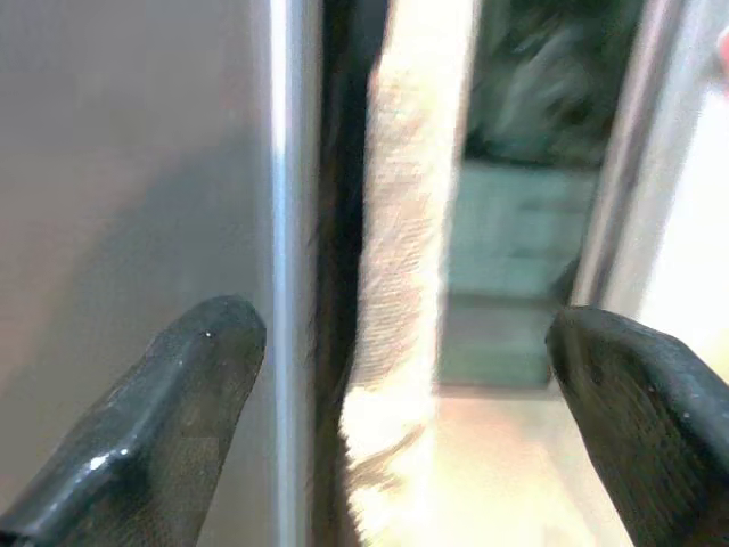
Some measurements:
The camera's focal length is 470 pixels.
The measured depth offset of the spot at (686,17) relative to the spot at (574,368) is 827 mm.
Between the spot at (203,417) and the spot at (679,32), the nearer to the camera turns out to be the spot at (203,417).
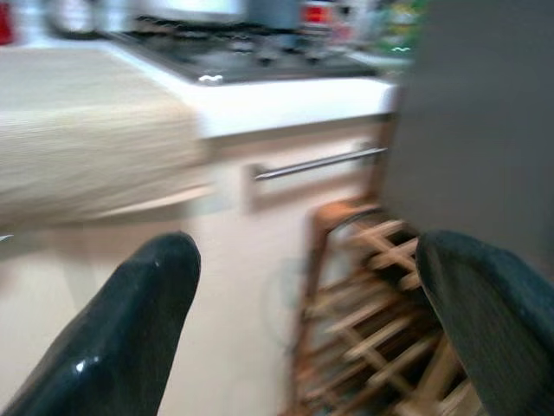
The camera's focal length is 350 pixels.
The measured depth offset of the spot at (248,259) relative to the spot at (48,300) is 134 mm.
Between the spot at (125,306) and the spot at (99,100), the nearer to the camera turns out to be the spot at (125,306).
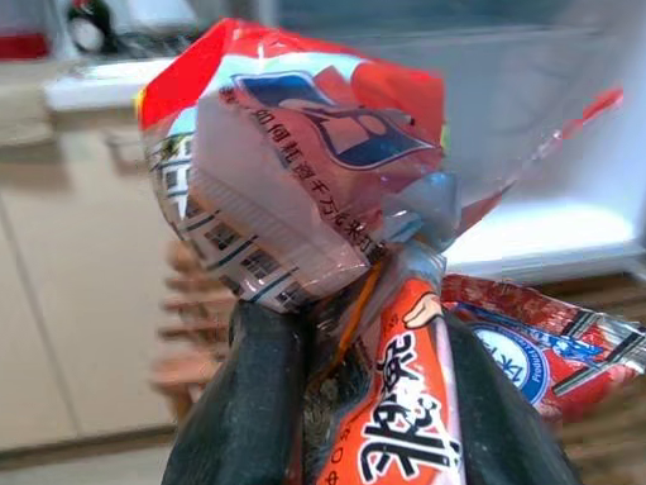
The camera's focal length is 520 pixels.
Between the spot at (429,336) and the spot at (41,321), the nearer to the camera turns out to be the spot at (429,336).
